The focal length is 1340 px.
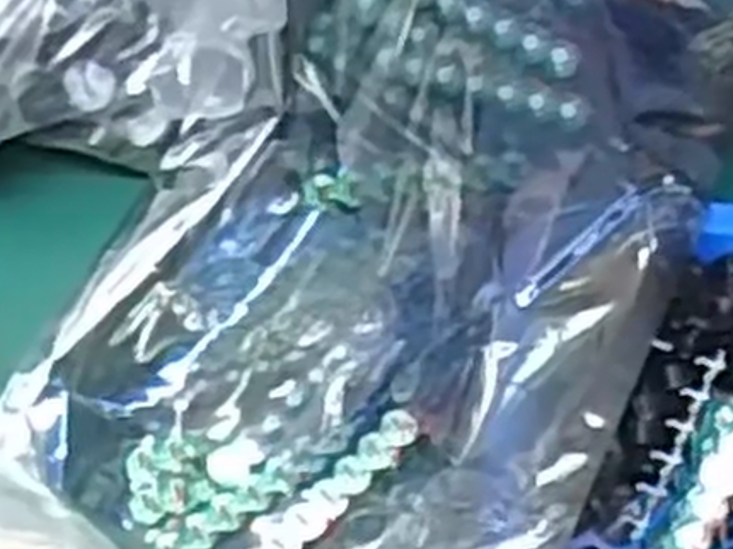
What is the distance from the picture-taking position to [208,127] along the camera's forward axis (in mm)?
573

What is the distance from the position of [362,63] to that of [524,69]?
7.1cm

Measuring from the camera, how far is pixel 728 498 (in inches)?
19.63

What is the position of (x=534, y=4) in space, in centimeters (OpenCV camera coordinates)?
(7.3, -11.7, 58.8)

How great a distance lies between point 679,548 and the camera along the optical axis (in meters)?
0.50

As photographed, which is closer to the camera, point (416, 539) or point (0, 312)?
point (416, 539)

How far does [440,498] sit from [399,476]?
23mm

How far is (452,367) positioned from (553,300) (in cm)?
4.9

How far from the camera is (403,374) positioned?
555mm

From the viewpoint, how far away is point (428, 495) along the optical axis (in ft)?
1.76

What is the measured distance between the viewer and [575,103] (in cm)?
57.3

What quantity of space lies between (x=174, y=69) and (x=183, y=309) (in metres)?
0.10

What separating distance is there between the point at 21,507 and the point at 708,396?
278mm

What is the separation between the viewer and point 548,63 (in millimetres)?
579

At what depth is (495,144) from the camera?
0.58 m

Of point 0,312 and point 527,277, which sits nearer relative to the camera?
point 527,277

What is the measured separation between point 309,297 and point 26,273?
0.490ft

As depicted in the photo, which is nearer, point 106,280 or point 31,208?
point 106,280

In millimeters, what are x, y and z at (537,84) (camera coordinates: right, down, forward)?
(73, -81, 578)

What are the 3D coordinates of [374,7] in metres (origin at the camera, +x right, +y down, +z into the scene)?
(0.004, -0.117, 0.596)

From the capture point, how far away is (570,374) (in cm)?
53.3
